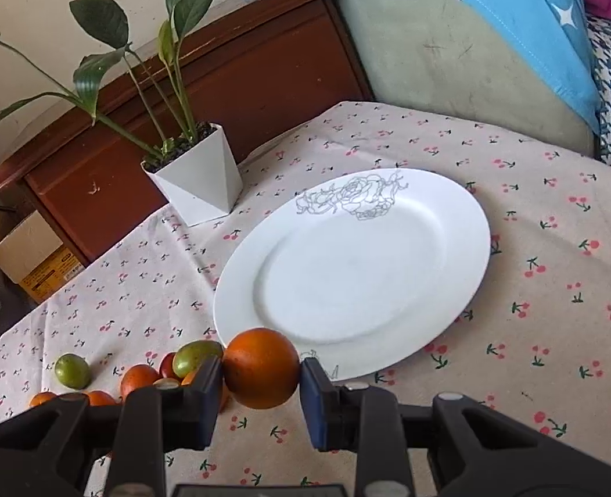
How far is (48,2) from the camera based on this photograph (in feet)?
2.070

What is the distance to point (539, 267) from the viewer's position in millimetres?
240

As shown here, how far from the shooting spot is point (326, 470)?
0.661 ft

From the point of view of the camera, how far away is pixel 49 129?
39.6 cm

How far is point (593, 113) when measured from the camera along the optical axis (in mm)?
331

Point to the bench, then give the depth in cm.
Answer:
(583, 340), 19.5 cm

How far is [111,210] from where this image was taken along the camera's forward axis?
19.01 inches

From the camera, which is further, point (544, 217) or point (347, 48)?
point (347, 48)

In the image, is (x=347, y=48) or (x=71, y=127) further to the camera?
(x=347, y=48)

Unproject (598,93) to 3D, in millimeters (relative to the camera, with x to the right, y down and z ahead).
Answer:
(274, -143, 314)

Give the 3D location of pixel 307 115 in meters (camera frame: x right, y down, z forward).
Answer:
(0.005, -0.175, 0.553)

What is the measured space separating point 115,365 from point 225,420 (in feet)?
0.442

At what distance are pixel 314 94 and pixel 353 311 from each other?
1.192 feet

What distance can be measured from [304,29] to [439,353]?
17.02 inches

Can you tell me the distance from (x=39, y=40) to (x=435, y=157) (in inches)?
30.01

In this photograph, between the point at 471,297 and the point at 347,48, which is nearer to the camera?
the point at 471,297

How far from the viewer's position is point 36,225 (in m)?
0.551

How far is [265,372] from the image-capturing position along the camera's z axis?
13.2cm
